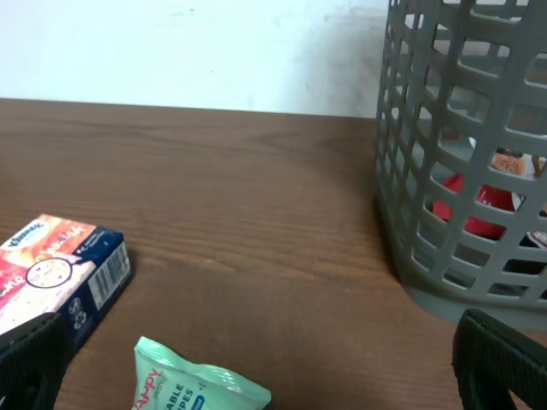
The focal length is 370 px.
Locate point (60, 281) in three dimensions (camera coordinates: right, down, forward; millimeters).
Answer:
(-136, 49, 225)

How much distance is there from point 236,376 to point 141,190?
24.7cm

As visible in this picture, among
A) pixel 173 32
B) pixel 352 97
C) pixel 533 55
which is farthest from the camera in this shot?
pixel 352 97

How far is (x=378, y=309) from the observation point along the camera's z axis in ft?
0.962

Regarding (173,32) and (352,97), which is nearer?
(173,32)

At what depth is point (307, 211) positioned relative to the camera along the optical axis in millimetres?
391

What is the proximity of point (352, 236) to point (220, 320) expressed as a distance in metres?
0.156

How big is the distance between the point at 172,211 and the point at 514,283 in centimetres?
29.1

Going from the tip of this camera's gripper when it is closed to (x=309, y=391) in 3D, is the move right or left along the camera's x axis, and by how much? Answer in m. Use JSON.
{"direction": "right", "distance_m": 0.031}

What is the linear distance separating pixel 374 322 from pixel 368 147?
29.2cm

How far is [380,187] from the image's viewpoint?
371mm

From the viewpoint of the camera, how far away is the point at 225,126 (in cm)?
54.9

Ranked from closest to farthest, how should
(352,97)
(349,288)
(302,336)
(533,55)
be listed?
(533,55), (302,336), (349,288), (352,97)

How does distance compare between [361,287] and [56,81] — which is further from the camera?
[56,81]

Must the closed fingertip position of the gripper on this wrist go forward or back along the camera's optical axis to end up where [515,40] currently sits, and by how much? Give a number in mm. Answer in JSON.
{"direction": "forward", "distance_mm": 67}

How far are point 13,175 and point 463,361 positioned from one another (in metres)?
0.486

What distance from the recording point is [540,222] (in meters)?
0.207

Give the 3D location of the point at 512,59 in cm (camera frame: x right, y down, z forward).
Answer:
(10.2, -6.2, 16.7)

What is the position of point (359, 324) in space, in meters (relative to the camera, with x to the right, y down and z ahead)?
(0.063, 0.088, 0.281)

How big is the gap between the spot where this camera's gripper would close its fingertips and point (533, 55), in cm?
16.5

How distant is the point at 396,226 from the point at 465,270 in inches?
2.89

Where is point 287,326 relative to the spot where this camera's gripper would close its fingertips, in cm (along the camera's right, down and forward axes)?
(1.9, 5.6, 18.0)

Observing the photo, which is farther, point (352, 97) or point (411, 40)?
point (352, 97)

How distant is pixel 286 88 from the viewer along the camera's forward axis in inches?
22.69

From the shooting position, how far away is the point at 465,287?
0.254 meters

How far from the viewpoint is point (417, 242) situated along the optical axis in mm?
265

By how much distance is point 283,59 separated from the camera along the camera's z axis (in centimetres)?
55.1
